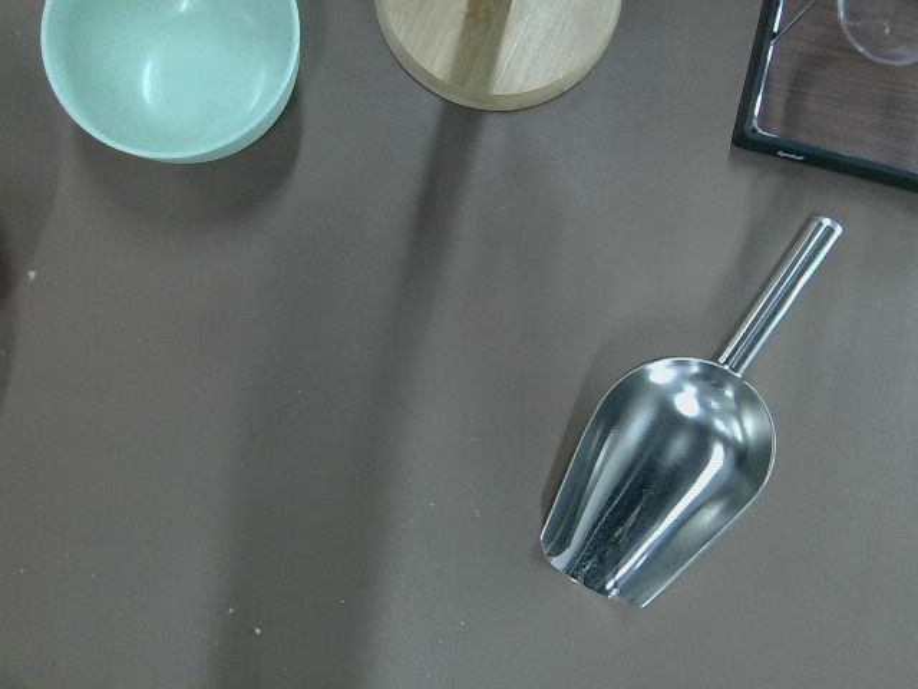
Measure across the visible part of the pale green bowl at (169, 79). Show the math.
Real size: about 12.8 cm
Edges: (50, 81), (294, 81)
Apparent size = 294 - 50 = 244 px
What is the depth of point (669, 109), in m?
0.406
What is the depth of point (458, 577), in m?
0.387
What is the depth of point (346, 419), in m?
0.392
